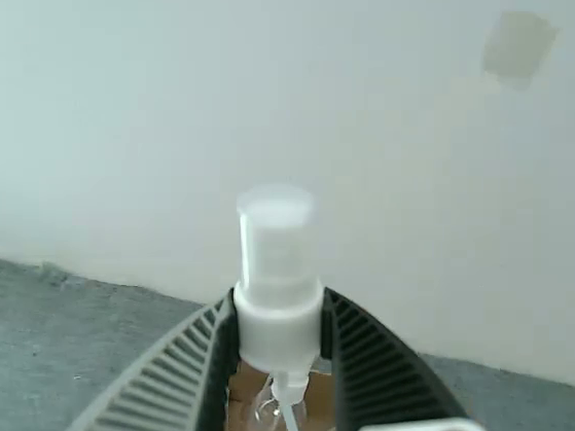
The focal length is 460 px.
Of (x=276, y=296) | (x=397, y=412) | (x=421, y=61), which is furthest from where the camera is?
(x=421, y=61)

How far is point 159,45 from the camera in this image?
0.430 meters

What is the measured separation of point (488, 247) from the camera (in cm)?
51.2

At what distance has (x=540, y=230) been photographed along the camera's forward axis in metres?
0.495

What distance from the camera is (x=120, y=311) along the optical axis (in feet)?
1.541

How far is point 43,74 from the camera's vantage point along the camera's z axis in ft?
1.454

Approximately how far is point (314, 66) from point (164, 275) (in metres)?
0.293

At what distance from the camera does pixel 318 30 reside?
41.5 cm

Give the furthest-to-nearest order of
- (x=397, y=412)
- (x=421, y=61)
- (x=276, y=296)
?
(x=421, y=61)
(x=276, y=296)
(x=397, y=412)

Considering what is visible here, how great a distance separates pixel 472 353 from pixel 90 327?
44.4 cm

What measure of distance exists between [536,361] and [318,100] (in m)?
0.428

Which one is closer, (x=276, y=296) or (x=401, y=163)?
(x=276, y=296)

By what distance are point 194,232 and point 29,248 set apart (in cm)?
19.3

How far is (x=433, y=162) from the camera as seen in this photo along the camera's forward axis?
0.470 meters

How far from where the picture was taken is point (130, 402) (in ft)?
0.276

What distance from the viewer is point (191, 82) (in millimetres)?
445

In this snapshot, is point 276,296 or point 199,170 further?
point 199,170

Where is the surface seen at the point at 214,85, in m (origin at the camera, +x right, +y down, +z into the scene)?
(-0.069, -0.122, 0.446)

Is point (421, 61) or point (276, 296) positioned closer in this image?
point (276, 296)

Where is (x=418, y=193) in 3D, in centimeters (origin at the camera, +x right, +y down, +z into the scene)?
(13.8, -2.3, 48.8)

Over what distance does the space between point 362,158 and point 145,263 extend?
0.279 meters

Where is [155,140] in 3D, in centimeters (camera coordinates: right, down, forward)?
(-13.3, -7.6, 47.8)

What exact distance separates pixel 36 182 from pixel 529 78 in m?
0.501
